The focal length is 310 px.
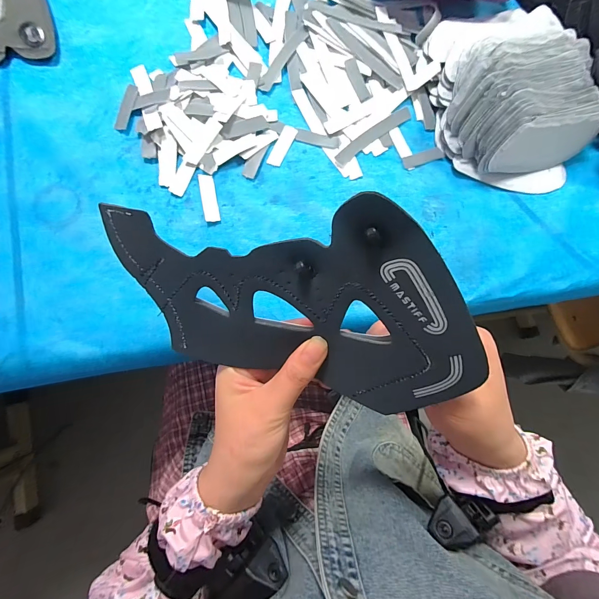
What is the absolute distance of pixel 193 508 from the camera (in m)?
0.20

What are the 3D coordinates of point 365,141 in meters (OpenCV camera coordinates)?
(0.069, -0.165, 0.327)

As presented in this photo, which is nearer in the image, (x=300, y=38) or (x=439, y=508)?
(x=439, y=508)

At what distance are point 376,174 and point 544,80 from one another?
18.4 cm

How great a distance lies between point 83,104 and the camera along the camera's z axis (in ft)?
0.93

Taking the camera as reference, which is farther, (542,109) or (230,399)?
(542,109)

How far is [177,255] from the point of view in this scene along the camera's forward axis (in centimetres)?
18.1

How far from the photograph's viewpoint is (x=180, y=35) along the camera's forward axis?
30.5 cm

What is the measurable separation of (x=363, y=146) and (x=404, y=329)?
236 mm

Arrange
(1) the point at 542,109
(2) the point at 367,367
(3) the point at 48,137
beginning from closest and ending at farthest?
1. (2) the point at 367,367
2. (3) the point at 48,137
3. (1) the point at 542,109

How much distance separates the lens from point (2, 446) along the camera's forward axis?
28.90 inches

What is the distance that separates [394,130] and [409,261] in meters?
0.25

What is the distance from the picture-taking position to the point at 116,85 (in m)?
0.29

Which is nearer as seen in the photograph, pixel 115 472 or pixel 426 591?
pixel 426 591

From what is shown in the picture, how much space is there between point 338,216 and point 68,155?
267mm

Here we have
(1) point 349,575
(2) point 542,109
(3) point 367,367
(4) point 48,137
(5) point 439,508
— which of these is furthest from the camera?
(2) point 542,109

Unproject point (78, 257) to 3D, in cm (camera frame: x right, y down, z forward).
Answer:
(-19.2, -3.7, 27.0)

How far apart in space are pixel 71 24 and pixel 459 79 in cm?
37.4

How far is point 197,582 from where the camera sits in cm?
23.1

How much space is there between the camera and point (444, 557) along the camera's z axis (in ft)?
0.68

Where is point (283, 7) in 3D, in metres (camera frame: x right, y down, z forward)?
(-0.017, -0.305, 0.325)

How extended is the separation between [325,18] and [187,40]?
0.14 m

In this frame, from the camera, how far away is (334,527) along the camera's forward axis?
25.7cm
